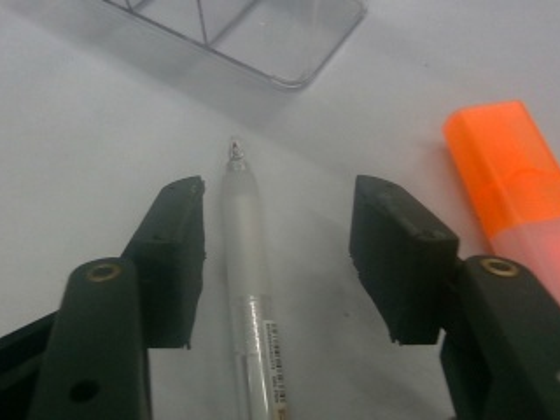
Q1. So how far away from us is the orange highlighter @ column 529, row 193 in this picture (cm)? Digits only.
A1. 10.8

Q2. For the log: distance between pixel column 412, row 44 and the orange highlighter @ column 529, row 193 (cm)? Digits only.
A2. 7.9

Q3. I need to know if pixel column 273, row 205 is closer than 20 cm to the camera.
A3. yes

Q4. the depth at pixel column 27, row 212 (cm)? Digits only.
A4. 11.7

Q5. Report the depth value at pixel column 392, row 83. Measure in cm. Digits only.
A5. 14.6

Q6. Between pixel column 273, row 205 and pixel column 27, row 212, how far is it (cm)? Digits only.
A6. 8.0

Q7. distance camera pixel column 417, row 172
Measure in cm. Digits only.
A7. 12.9

